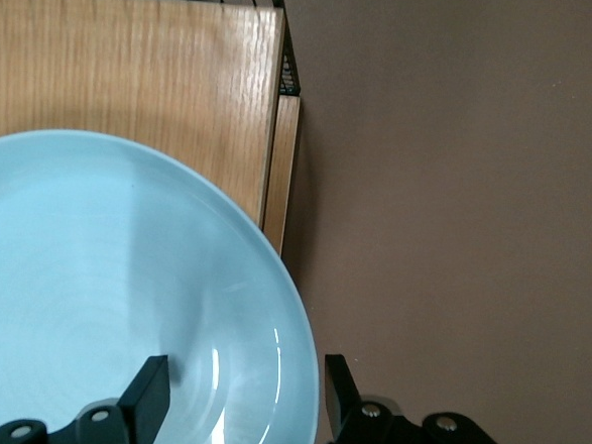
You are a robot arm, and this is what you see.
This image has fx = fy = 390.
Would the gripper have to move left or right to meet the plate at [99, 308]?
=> Left.
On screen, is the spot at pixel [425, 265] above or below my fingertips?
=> Above.
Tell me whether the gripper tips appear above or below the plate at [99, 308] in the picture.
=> Below.
